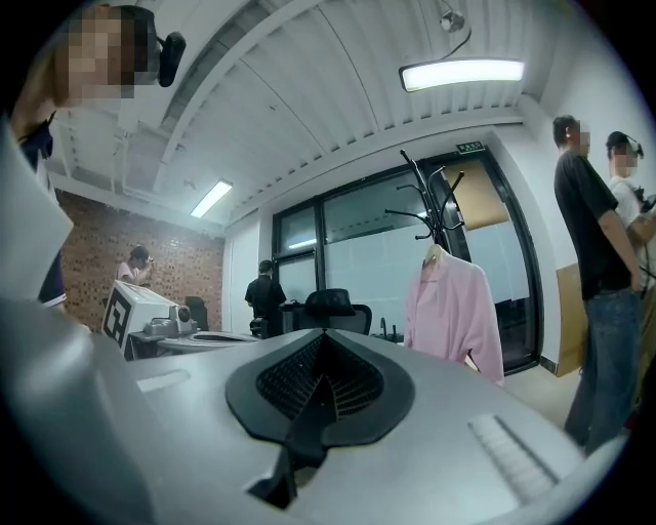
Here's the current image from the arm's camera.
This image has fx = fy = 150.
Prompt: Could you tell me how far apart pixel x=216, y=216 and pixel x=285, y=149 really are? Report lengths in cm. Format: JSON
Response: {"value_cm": 194}

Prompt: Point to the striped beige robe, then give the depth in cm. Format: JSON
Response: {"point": null, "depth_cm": null}

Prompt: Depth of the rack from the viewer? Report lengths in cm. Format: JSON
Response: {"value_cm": 58}

